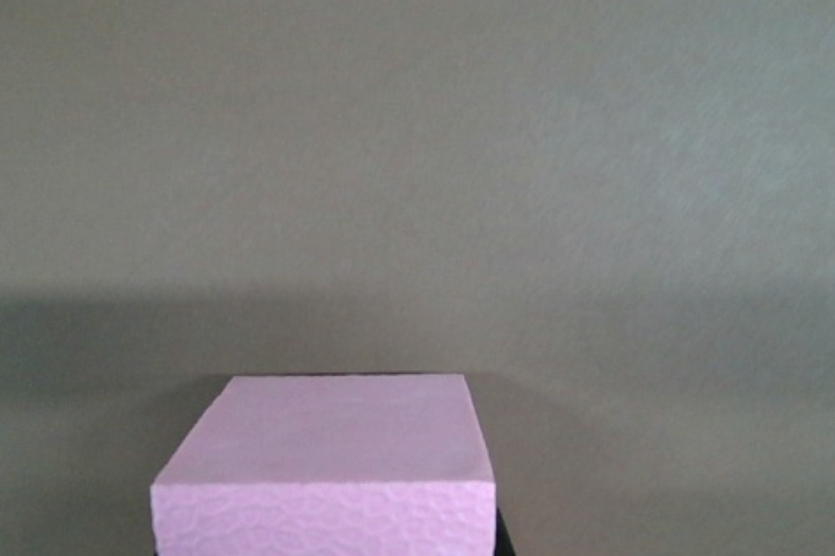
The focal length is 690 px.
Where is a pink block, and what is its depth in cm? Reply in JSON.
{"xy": [325, 503], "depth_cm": 11.7}
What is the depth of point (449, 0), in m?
0.187
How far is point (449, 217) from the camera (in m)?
0.190
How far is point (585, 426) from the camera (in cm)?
19.0
